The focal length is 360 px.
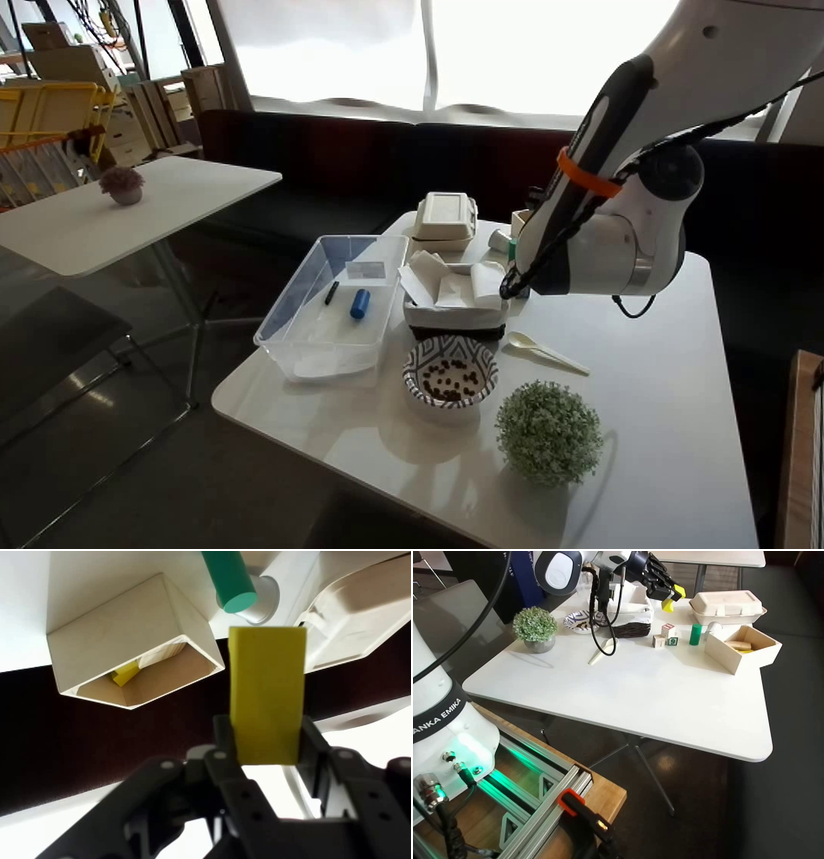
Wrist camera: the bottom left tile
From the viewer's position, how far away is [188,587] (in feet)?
1.139

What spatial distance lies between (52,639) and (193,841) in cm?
91.3

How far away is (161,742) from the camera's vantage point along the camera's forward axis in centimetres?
96.7

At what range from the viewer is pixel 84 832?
0.088m

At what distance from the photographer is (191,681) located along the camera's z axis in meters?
0.421

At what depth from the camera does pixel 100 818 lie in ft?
0.304

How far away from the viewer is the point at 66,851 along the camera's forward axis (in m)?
0.082

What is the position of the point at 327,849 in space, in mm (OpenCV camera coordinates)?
(29, 35, 87)

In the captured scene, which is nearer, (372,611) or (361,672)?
(372,611)

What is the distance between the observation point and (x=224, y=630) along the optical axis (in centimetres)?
47.6

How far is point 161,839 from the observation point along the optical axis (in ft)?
0.380

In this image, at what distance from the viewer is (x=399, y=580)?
342 mm

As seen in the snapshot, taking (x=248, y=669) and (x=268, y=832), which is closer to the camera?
(x=268, y=832)

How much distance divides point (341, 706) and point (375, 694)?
196 mm

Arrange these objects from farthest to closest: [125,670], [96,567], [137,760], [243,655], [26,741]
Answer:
1. [137,760]
2. [26,741]
3. [125,670]
4. [96,567]
5. [243,655]

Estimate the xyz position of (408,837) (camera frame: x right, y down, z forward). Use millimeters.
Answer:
(45, 29, 81)

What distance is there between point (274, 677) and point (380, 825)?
0.072 meters

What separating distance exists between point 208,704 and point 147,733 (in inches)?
8.05

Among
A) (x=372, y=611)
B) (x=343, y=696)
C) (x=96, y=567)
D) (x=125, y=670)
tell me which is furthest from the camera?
(x=343, y=696)

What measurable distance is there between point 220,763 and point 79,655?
243 mm

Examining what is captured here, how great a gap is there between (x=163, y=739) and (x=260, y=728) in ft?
2.747

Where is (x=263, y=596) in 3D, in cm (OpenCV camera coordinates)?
(5.4, -10.2, 33.5)
